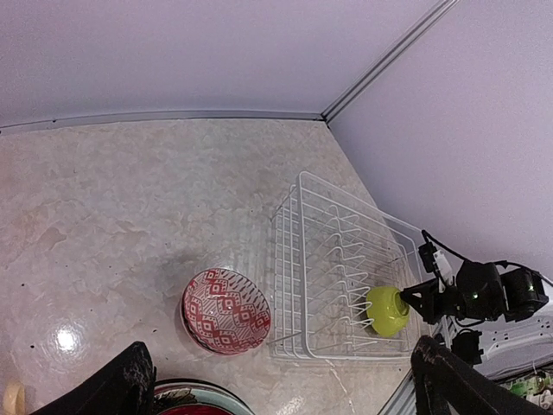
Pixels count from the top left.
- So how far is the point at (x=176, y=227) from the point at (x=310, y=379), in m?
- 0.331 meters
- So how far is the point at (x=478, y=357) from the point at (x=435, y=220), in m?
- 0.404 meters
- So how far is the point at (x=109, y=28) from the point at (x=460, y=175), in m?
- 0.849 meters
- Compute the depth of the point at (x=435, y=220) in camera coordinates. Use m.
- 0.794 meters
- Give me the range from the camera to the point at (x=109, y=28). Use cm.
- 34.8 centimeters
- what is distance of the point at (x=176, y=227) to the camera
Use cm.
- 45.9 centimeters
